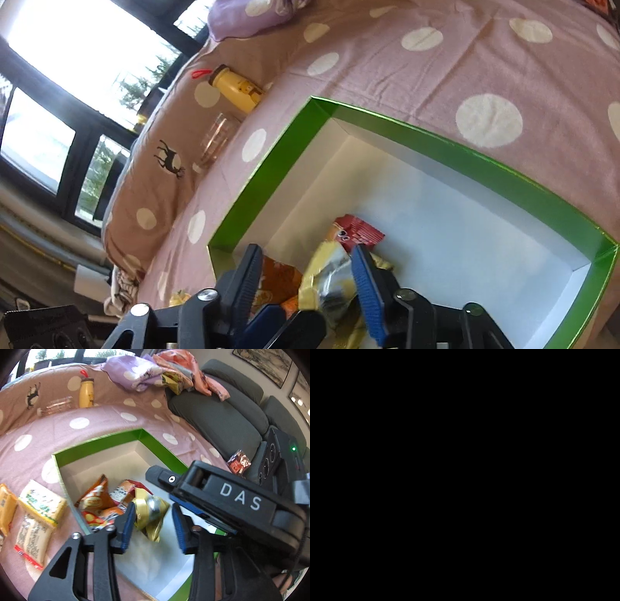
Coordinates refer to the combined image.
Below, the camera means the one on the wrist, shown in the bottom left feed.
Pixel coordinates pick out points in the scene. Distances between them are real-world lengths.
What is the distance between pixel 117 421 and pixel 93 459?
224 millimetres

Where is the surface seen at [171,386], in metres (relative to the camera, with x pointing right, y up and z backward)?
(0.107, 0.586, -0.615)

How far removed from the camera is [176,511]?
0.325 ft

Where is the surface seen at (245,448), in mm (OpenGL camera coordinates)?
(559, 167, -561)

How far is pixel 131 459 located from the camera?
0.943ft

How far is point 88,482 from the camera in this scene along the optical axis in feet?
0.674

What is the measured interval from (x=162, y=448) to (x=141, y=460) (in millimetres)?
72

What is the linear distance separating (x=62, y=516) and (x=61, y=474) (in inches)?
3.01

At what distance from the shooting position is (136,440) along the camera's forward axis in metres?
0.278

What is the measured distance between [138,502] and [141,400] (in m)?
0.659

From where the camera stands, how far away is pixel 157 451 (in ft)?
0.855

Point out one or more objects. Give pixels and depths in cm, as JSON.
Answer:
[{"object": "pink polka-dot cloth", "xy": [81, 423], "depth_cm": 30.2}, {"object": "green-rimmed white cardboard box", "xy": [101, 446], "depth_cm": 20.6}, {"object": "grey sofa", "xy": [223, 423], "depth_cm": 59.4}, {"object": "gold foil packet", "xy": [153, 516], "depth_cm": 13.8}]

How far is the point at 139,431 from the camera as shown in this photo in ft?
0.859

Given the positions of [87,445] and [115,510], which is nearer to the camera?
[115,510]

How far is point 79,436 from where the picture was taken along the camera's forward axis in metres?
0.265

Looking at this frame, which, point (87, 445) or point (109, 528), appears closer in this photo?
point (109, 528)

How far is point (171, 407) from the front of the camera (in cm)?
70.9

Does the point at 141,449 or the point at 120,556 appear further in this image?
the point at 141,449
